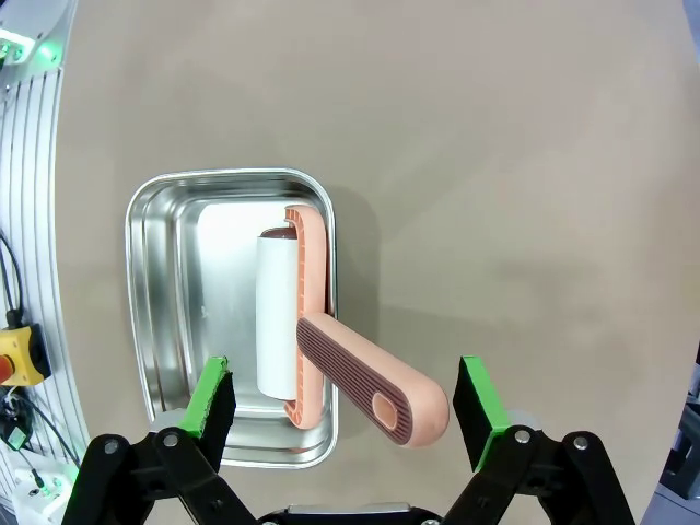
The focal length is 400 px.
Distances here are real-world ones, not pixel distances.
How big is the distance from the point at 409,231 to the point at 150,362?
7.65 inches

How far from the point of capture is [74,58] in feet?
0.816

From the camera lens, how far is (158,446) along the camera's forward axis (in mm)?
86

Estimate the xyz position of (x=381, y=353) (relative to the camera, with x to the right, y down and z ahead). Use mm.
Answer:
(12, 33, 153)

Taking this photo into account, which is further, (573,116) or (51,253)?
(51,253)

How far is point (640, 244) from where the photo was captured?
263mm

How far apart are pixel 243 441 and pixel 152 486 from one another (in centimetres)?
18.1

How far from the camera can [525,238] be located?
0.265 m

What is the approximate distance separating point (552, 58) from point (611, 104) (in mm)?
62

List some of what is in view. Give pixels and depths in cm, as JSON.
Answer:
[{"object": "pan", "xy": [142, 219], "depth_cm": 22.1}, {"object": "handle", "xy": [368, 376], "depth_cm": 14.3}]

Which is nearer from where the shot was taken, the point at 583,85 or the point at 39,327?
the point at 583,85

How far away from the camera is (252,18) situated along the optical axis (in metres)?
0.247

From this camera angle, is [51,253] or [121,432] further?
[51,253]

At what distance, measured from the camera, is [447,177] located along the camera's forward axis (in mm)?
261

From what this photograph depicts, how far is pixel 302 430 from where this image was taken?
0.260 metres

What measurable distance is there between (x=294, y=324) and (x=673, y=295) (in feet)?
1.052

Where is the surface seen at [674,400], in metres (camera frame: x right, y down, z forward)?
(0.319, 0.130, 0.281)

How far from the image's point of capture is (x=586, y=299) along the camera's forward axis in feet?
0.885
